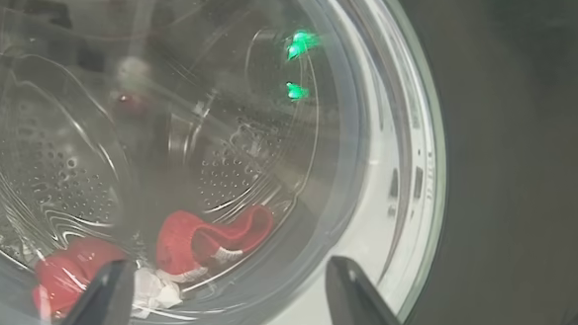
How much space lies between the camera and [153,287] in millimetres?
384

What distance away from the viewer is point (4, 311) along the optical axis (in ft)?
1.006

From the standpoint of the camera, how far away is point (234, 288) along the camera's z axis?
1.215 ft

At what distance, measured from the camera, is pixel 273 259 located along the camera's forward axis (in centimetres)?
36.7

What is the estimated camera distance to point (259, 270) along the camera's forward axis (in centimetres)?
36.8

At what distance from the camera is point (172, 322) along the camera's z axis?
36.1cm

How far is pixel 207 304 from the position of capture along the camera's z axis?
36.9cm
